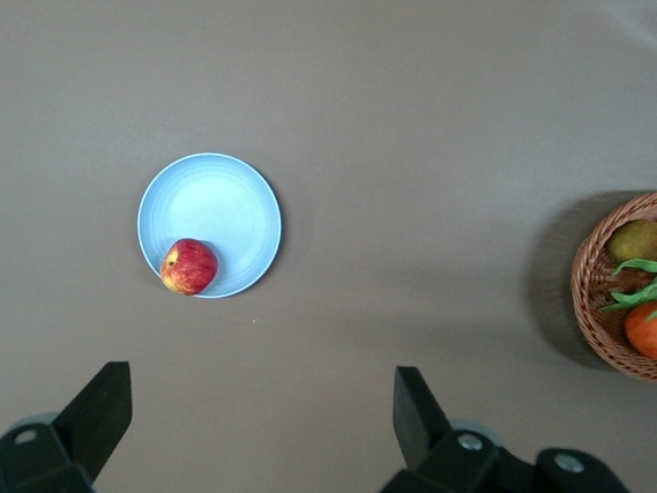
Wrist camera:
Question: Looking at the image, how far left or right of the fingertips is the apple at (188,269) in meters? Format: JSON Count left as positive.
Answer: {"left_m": 0.123}

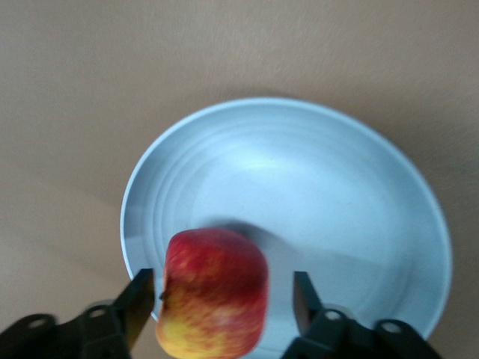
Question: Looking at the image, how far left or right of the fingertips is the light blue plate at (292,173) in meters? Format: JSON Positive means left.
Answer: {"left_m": -0.040}

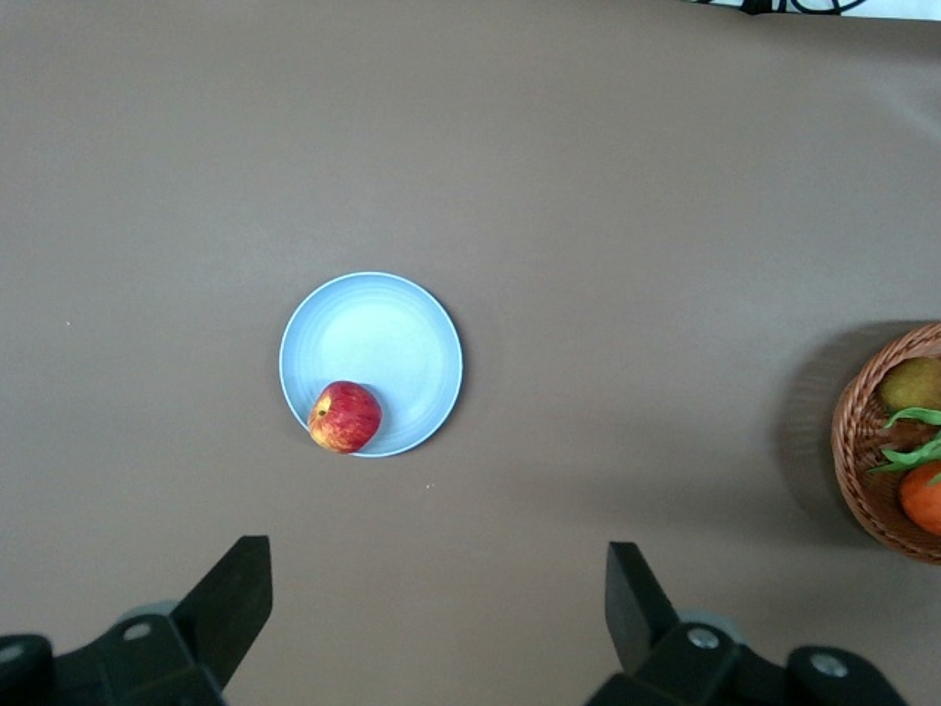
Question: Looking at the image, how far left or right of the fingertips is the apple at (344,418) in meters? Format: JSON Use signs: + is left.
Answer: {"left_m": 0.122}

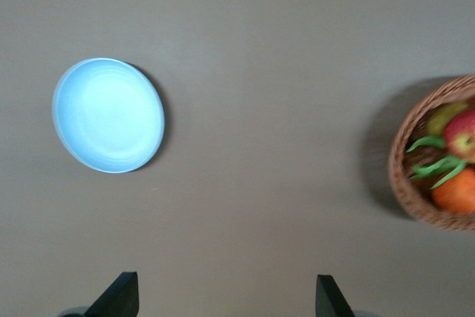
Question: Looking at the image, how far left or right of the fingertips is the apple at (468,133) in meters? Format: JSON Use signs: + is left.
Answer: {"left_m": -0.297}

